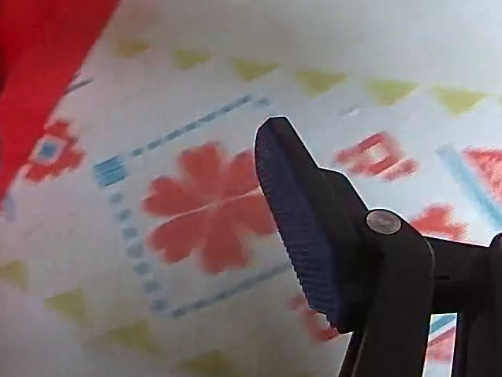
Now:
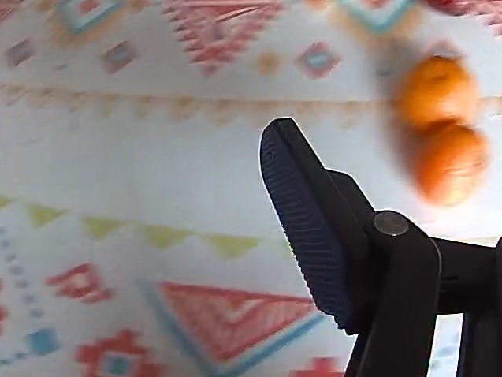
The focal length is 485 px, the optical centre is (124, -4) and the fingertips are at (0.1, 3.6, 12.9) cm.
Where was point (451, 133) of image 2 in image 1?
out of view
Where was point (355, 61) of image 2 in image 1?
out of view
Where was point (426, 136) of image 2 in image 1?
out of view
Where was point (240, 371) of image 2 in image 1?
out of view
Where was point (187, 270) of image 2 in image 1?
[487, 135]
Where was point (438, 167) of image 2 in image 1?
out of view
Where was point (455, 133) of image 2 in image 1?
out of view
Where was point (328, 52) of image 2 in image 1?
out of view
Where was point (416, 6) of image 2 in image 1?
out of view
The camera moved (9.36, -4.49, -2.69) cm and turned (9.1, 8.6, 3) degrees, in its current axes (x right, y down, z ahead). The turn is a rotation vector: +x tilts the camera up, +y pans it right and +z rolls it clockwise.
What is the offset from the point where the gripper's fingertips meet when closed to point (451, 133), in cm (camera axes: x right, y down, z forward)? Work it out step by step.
In image 1: out of view, so can't triangulate
Estimated depth ≈ 15.5 cm
Right of the camera ≈ 13.0 cm
Down from the camera ≈ 5.5 cm
Offset = (right, down, depth) − fingertips = (13.0, 5.5, 15.5) − (0.1, 3.6, 12.9) = (12.9, 1.9, 2.6) cm
Between the fingers? no
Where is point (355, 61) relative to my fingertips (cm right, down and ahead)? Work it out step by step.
In image 1: out of view, so can't triangulate
Estimated depth ≈ 22.7 cm
Right of the camera ≈ 11.9 cm
Down from the camera ≈ 3.3 cm
Offset = (right, down, depth) − fingertips = (11.9, 3.3, 22.7) − (0.1, 3.6, 12.9) = (11.8, -0.3, 9.8) cm
Between the fingers? no
